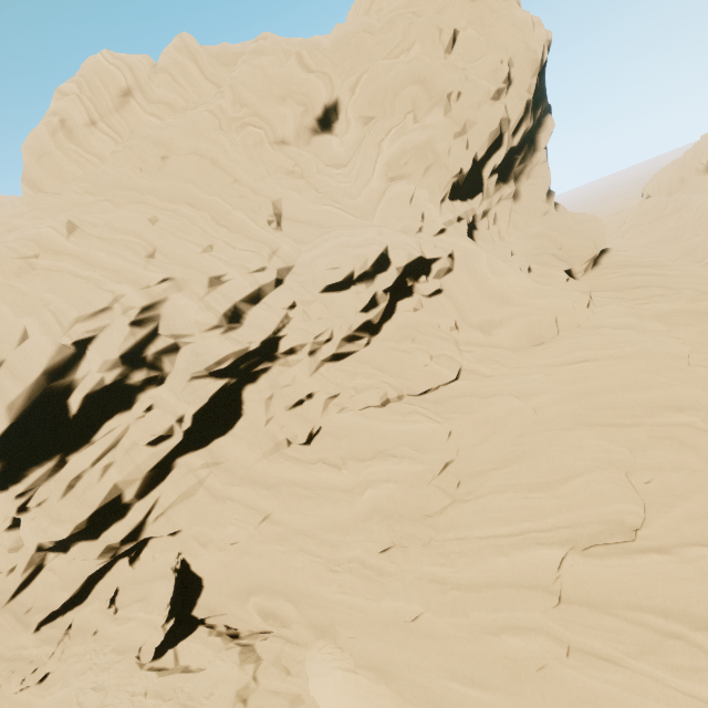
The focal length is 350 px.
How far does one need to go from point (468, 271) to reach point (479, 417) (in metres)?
7.80

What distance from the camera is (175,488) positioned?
16438 mm

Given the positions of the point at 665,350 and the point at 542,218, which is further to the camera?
the point at 542,218

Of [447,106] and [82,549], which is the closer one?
[82,549]

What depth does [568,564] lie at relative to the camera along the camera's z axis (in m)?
12.2

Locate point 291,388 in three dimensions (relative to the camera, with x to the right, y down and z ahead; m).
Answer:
(-3.11, 1.74, 17.64)

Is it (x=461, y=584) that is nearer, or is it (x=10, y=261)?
(x=461, y=584)

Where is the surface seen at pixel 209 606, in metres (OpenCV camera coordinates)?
(-6.41, 11.23, 15.73)

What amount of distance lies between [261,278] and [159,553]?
13813 mm

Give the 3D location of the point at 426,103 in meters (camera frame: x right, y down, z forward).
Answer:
(3.84, -13.29, 18.78)

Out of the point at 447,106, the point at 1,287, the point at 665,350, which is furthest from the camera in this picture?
the point at 447,106

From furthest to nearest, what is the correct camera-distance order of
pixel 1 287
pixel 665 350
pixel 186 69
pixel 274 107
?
pixel 186 69 > pixel 274 107 > pixel 665 350 > pixel 1 287

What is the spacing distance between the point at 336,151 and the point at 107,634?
91.4 feet

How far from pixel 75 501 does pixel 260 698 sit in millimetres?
10567

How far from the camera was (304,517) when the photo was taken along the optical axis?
632 inches

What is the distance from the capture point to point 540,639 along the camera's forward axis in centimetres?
1122

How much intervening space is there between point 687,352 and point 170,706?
24734mm

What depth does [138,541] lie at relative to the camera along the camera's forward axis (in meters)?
16.3

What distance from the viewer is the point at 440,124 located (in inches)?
732

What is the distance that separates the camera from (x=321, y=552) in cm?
1489

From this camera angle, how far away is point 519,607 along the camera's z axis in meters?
11.9

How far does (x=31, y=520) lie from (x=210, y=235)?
48.5 feet

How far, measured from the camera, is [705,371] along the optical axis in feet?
49.0
